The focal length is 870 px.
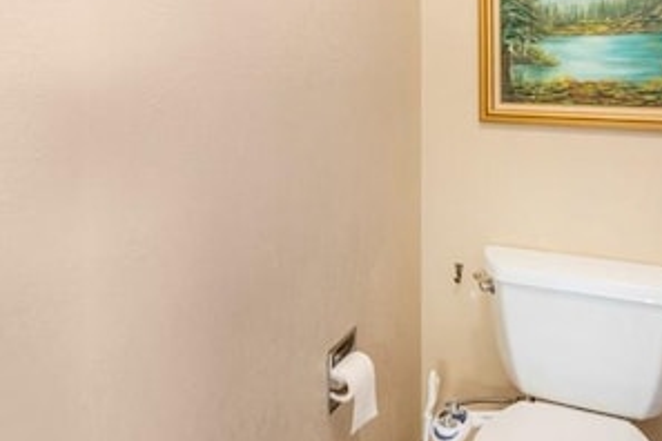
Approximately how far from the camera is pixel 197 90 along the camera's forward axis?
4.34 ft

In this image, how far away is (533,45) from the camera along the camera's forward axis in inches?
90.8

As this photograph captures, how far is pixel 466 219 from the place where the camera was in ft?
7.95

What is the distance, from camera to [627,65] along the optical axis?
2.21 meters

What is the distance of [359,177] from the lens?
2022 mm

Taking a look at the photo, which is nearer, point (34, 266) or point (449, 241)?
point (34, 266)

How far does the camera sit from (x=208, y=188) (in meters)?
1.36

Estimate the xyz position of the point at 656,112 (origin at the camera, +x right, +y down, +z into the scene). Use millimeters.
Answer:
(767, -251, 2188)

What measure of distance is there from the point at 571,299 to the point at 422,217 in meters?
0.54

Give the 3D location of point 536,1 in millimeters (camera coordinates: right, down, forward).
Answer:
(505, -542, 2293)

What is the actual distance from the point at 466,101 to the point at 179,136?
1279mm

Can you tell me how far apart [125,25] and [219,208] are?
14.0 inches

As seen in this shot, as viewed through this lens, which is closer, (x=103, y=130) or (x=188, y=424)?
(x=103, y=130)

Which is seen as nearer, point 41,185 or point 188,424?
point 41,185

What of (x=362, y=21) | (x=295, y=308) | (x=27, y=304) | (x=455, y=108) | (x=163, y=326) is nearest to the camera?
(x=27, y=304)

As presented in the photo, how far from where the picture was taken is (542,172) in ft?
7.64

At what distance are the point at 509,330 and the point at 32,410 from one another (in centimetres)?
140

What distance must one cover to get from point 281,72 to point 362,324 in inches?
27.1

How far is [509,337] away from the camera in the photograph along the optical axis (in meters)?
2.16

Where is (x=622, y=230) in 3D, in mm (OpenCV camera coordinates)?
(717, 30, 2241)

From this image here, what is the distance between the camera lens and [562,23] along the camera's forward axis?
227 centimetres

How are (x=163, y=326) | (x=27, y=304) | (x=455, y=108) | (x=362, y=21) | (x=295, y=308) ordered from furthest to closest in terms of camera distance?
(x=455, y=108)
(x=362, y=21)
(x=295, y=308)
(x=163, y=326)
(x=27, y=304)

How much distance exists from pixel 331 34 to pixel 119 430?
995 mm
